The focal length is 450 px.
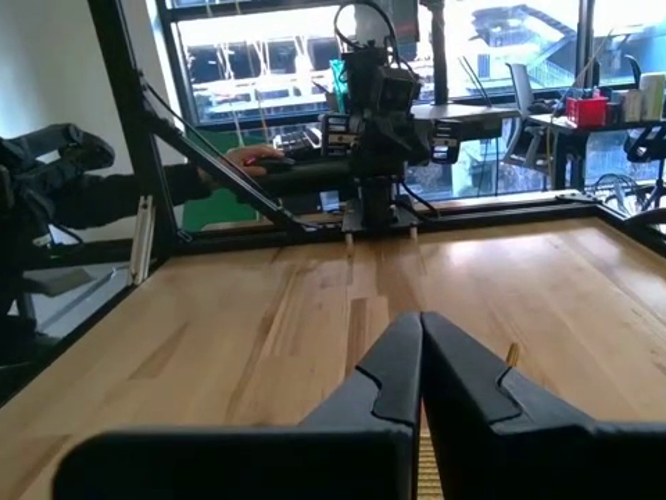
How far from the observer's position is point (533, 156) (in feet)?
9.41

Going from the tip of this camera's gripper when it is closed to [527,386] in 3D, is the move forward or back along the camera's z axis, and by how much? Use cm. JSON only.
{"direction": "back", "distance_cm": 4.2}

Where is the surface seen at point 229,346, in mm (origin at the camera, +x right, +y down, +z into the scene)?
(-107, 102, 489)

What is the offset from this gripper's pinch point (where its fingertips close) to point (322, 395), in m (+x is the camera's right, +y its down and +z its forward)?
(-0.031, 0.106, 0.283)

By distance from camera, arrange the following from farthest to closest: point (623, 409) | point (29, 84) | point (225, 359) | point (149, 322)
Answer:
point (29, 84), point (149, 322), point (225, 359), point (623, 409)

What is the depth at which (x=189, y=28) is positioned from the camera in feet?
10.63

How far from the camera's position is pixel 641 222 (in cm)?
60.8

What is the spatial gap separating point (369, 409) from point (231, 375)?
15.81 inches

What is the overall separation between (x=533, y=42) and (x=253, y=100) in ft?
6.99

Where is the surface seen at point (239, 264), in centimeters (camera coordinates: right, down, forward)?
(-14.4, 2.3, 72.5)

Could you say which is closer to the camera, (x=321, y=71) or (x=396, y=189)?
(x=396, y=189)

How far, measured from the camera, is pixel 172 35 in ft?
10.71

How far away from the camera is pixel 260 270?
27.02 inches

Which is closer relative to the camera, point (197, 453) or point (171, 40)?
point (197, 453)

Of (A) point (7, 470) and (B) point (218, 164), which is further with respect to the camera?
(B) point (218, 164)

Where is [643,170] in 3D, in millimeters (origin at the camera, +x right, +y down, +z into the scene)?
(2337, -604, 3153)

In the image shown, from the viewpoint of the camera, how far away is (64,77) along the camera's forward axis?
286.7cm

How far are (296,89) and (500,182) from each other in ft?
5.36

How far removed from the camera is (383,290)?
22.17 inches

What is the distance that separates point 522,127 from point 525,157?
25.0cm

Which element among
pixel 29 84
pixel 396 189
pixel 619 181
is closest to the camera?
pixel 396 189

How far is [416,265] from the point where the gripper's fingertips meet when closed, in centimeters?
52.6

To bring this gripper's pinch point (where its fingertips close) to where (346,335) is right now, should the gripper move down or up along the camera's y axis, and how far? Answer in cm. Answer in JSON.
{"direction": "down", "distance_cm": 7.1}

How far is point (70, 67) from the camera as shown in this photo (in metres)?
2.89

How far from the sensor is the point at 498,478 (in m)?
0.05

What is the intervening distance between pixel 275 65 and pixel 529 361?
3.26 metres

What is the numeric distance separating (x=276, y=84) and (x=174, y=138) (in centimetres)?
276.8
